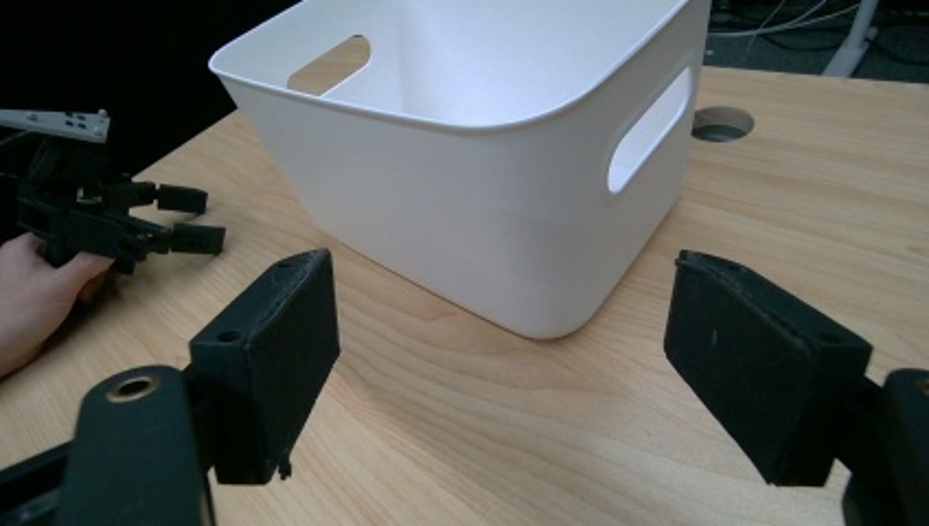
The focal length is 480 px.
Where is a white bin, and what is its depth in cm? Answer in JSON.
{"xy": [483, 161], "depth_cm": 17.3}
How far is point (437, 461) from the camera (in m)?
0.240
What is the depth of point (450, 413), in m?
0.256
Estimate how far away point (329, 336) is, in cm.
9.7
